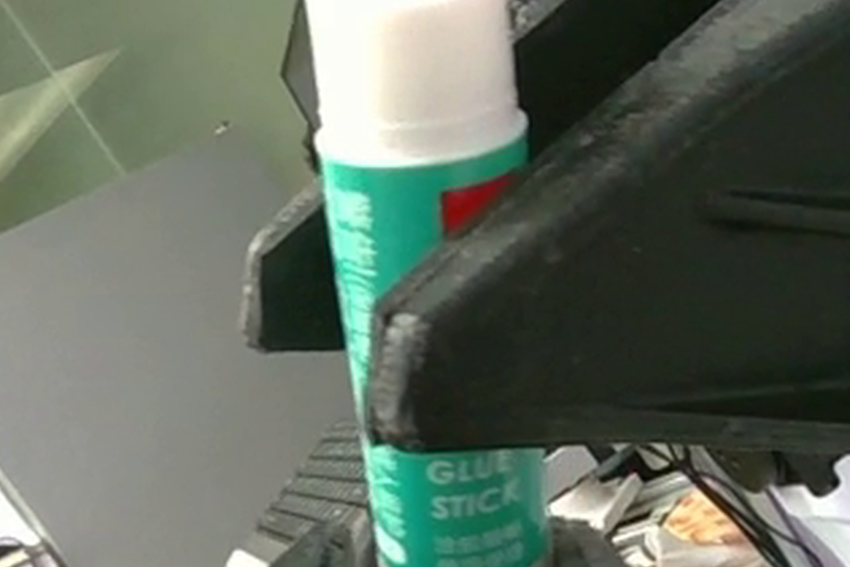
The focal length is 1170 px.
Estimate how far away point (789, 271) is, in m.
0.119
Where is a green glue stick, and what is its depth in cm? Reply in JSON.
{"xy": [422, 149], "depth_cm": 10.2}
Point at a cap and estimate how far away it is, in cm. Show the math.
Position in the image: (406, 9)
Edge pixels: (313, 69), (511, 42)
Size in pixels = √((511 − 313)² + (69 − 42)²) = 200 px
Physical size ≈ 1.8 cm
Depth = focal length × physical size ÷ size in pixels = 1170 × 1.8 ÷ 200 = 10.5 cm
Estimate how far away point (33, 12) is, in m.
3.203
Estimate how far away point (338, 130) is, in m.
0.105
